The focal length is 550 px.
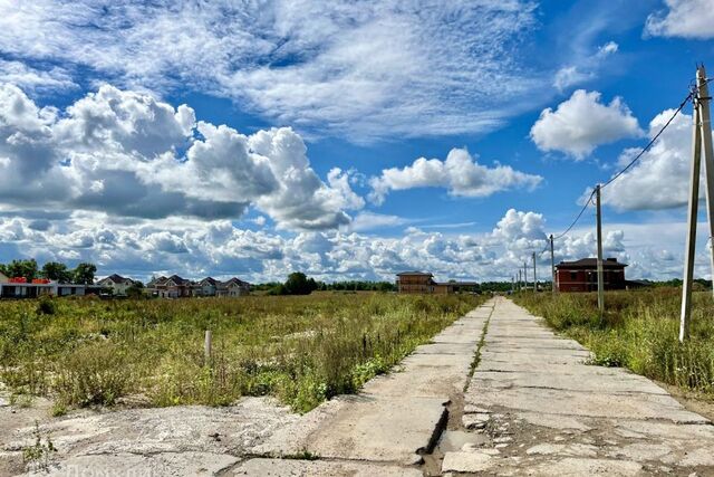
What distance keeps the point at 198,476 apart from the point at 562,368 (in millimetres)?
6331

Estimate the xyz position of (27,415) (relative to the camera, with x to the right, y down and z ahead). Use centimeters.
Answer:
(-348, 186, 577)

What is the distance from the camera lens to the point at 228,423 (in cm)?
487

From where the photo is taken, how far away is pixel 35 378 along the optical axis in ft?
23.9

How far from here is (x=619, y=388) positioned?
21.5 ft

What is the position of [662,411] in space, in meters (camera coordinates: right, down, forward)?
(2.95, 1.67, 5.30)

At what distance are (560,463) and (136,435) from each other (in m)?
3.34

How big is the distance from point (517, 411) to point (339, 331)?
464 centimetres

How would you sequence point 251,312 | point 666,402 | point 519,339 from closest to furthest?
point 666,402
point 519,339
point 251,312

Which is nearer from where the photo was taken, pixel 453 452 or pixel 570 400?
pixel 453 452

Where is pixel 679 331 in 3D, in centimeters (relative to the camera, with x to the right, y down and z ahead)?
(493, 141, 835)

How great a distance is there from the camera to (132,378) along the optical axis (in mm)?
7316

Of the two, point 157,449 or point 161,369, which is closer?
point 157,449

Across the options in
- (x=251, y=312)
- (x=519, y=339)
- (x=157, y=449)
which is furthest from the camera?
(x=251, y=312)

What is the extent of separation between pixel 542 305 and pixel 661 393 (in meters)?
22.4

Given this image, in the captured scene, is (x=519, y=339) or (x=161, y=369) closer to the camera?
(x=161, y=369)

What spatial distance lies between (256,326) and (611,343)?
37.7ft

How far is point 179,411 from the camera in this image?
5352 mm

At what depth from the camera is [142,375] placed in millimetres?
7566

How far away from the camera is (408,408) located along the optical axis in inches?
212

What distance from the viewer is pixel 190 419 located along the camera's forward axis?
4.98m

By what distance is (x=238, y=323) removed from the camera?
65.2 feet

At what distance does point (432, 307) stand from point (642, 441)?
2304 cm
